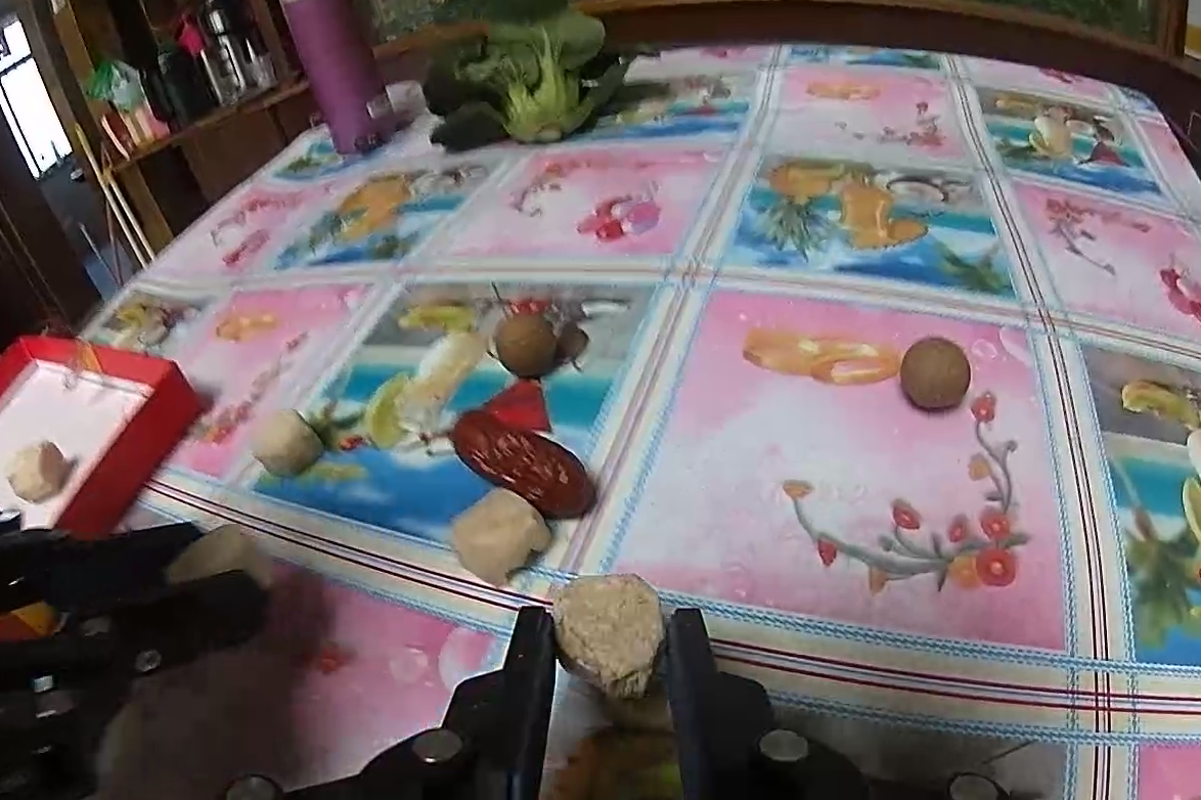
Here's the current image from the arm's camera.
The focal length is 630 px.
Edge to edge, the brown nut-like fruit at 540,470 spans 1.7 cm.
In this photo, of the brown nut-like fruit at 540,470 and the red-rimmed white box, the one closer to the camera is the brown nut-like fruit.
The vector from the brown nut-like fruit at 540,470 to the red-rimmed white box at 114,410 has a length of 26.4 cm.
